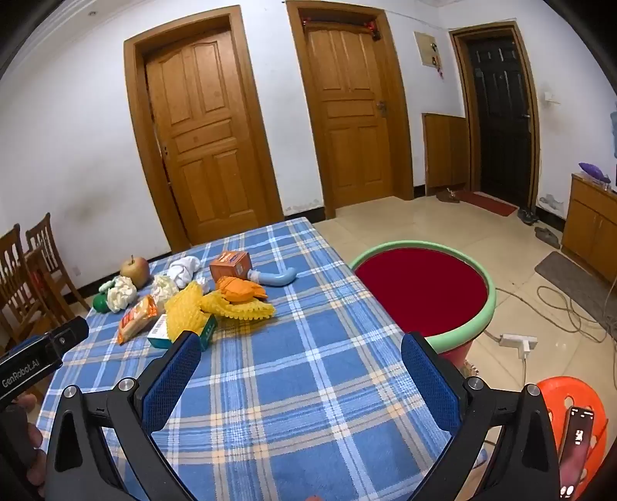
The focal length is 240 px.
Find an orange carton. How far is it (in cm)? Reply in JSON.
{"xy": [232, 263], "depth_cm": 33.5}
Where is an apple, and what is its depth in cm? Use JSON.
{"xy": [135, 268], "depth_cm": 39.6}
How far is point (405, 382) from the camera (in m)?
0.177
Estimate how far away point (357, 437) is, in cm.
14.4
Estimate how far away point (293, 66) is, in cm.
135.6
